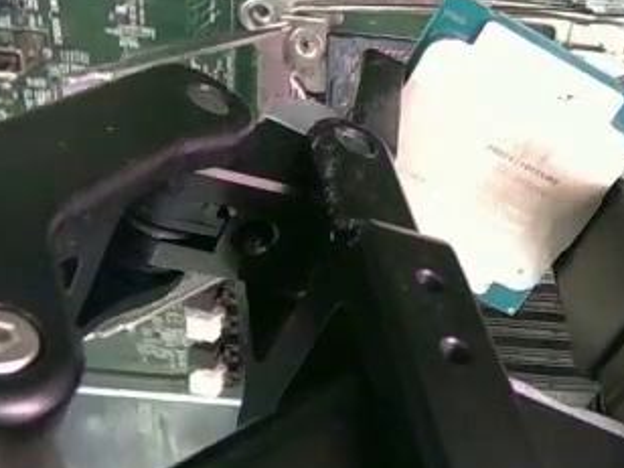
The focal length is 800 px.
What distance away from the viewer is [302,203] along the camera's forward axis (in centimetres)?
10.8

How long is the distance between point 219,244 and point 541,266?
0.233 feet

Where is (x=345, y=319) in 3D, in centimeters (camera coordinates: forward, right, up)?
(8.9, 0.4, -0.9)

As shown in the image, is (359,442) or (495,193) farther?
(495,193)

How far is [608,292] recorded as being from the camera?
0.13m

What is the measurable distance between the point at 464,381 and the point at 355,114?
6.3 centimetres

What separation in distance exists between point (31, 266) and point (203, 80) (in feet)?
0.15

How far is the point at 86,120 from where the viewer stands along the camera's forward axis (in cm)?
9.4

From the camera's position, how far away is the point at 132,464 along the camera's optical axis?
240 millimetres

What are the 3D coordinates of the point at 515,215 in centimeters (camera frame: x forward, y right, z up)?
(14.6, 3.8, 0.3)

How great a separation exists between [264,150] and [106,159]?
28 millimetres

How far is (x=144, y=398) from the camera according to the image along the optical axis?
26.3 centimetres

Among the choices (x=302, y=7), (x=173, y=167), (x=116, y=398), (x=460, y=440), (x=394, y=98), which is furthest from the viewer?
(x=116, y=398)

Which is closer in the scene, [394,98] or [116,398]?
[394,98]

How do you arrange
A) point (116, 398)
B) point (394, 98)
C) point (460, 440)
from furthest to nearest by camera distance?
point (116, 398)
point (394, 98)
point (460, 440)

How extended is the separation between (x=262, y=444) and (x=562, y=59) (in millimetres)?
90

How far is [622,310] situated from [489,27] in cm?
5.2

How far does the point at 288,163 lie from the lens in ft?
0.37

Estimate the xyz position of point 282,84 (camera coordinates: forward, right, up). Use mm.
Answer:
(202, -7, 37)

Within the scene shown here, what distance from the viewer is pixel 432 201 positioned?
146 mm

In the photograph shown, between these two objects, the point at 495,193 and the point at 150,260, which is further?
the point at 495,193

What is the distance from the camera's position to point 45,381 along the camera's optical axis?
0.07 m

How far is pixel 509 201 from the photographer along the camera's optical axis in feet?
0.47
